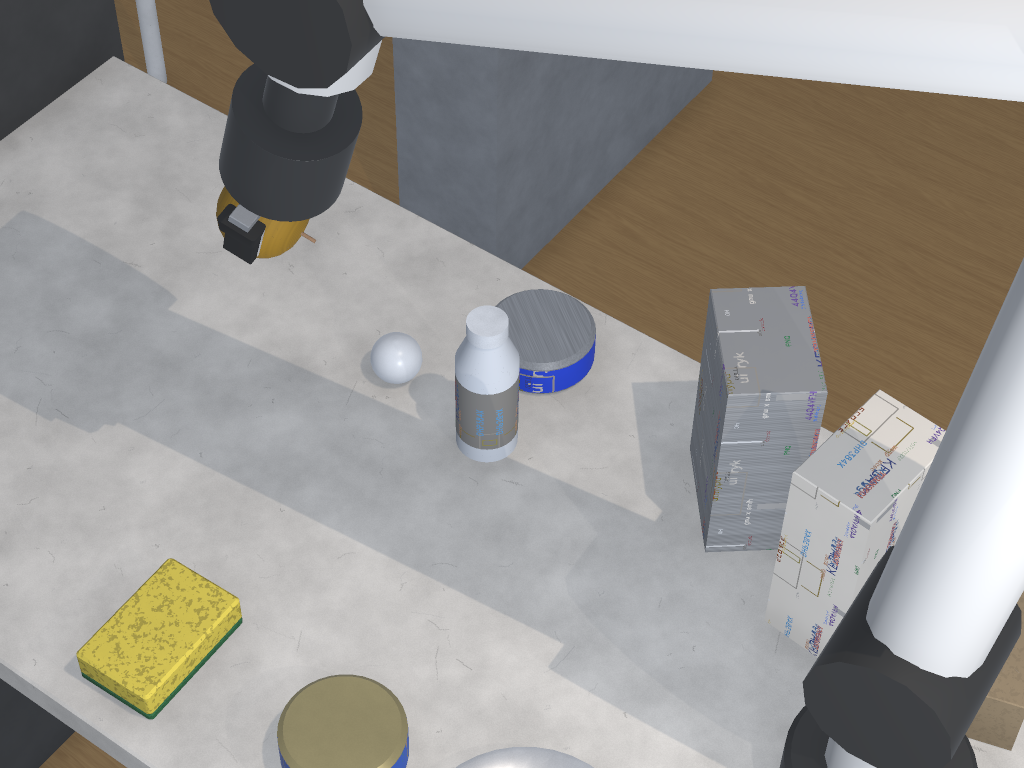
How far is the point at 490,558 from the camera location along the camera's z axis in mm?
1410

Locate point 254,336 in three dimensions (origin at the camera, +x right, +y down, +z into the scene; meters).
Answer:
(-0.202, -0.037, 1.548)

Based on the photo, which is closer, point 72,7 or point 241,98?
point 241,98

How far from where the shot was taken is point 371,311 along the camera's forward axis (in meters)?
1.567

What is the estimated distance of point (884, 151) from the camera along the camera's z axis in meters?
2.947

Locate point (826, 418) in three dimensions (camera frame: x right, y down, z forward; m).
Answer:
(0.415, 0.046, 2.604)

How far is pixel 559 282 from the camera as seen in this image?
276.1cm

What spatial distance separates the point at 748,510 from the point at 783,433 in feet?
0.280

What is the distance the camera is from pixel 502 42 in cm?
97.0

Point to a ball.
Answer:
[396, 357]

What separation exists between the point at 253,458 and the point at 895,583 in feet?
1.817

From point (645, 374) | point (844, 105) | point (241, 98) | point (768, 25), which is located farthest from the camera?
point (844, 105)

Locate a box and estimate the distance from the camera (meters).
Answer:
[754,413], 1.300 meters

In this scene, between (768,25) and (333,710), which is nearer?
(768,25)

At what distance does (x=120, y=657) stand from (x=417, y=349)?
33.5 centimetres

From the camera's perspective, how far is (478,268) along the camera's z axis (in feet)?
5.249

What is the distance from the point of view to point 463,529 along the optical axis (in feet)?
4.682

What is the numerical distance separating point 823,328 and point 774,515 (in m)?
1.356

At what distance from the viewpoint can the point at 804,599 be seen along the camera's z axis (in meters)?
1.327
